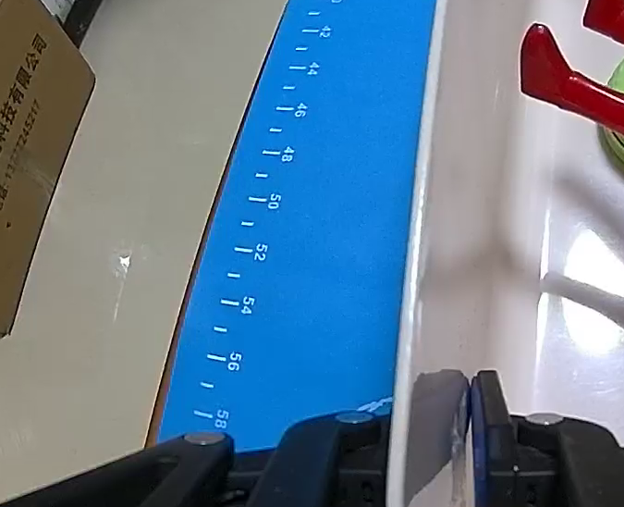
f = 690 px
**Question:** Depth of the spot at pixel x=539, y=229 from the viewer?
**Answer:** roughly 21.2 centimetres

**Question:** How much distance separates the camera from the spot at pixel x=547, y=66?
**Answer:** roughly 15.3 centimetres

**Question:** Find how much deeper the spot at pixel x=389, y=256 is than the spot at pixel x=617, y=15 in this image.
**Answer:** roughly 6.2 centimetres

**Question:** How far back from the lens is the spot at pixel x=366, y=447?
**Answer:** roughly 10.1 centimetres

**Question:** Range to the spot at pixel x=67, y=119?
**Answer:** roughly 87.5 centimetres

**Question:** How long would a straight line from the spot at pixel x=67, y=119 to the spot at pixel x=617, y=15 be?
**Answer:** roughly 83.0 centimetres

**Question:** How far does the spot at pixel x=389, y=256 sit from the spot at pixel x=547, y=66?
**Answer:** roughly 9.2 centimetres

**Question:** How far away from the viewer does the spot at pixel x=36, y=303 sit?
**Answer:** roughly 81.0 centimetres

